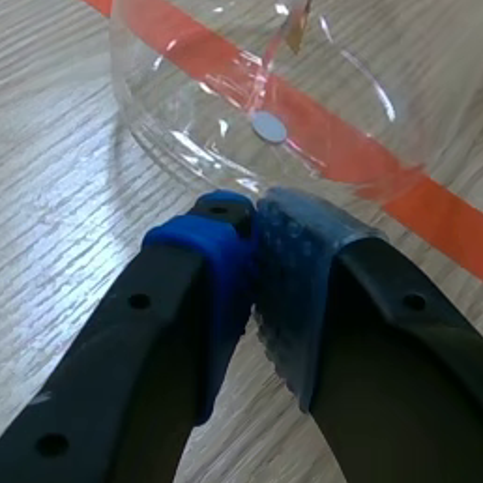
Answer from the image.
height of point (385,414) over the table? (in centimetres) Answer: 5.4 cm
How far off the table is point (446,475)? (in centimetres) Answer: 6.4 cm
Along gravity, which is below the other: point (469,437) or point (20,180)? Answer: point (20,180)
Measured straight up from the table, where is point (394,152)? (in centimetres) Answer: 2.1 cm
